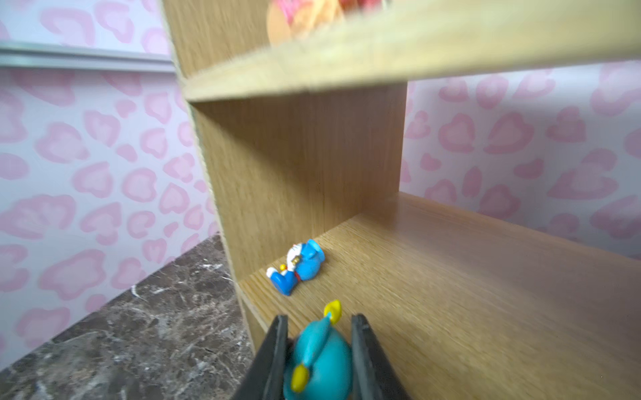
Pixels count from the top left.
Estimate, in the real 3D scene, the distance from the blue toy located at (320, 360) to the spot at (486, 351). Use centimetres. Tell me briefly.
Somewhere around 12.0 centimetres.
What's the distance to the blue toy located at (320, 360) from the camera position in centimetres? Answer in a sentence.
I'd say 7.8 centimetres.
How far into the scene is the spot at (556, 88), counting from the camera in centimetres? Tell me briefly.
31.9 centimetres, roughly.
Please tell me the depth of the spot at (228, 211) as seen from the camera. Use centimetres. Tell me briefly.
Somewhere near 16.8 centimetres.
